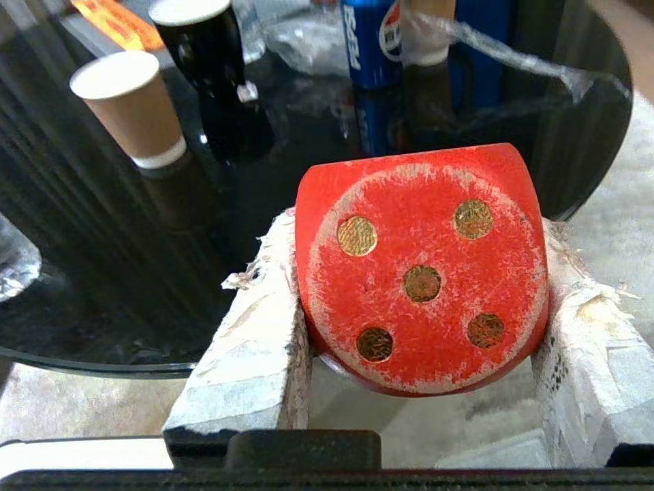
breadth of the brown paper cup located at (x=118, y=84) - 7cm.
range the brown paper cup located at (x=118, y=84) to the blue soda can located at (x=366, y=56) - 26cm.
further back: the brown paper cup located at (x=118, y=84) or the blue soda can located at (x=366, y=56) - The blue soda can.
